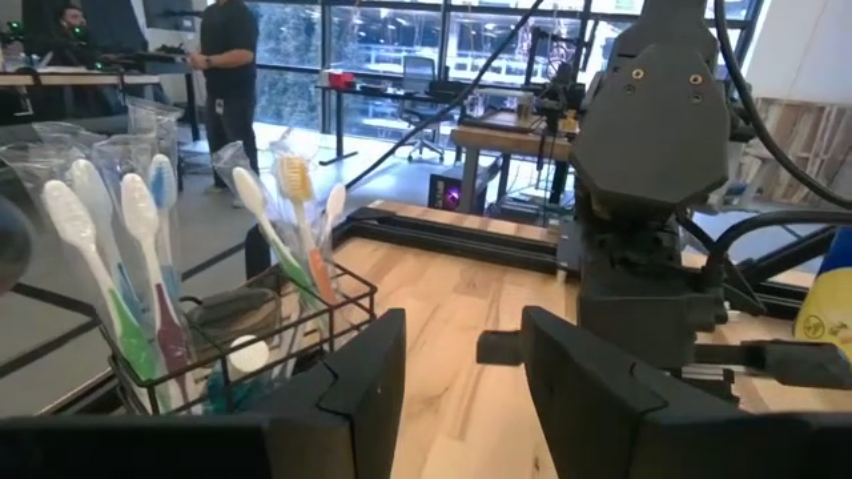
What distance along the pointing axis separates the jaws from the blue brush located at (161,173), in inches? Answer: About 5.5 in, forward only.
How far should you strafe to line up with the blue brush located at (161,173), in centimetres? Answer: Probably 15.9 cm left.
